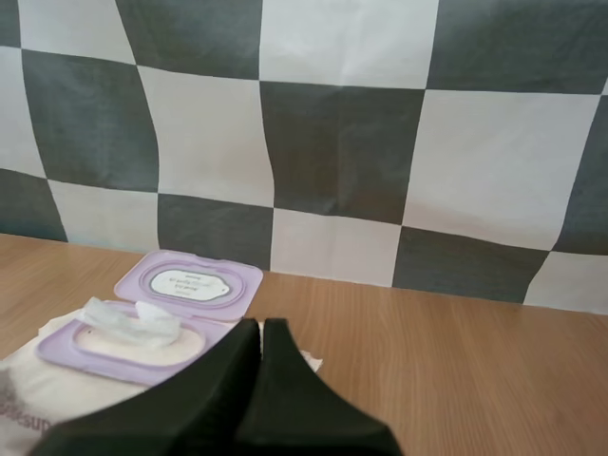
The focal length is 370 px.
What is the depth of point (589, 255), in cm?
38.7
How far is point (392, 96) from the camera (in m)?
0.34
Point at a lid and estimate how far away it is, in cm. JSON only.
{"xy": [186, 284], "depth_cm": 30.3}
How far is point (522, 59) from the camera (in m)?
0.32
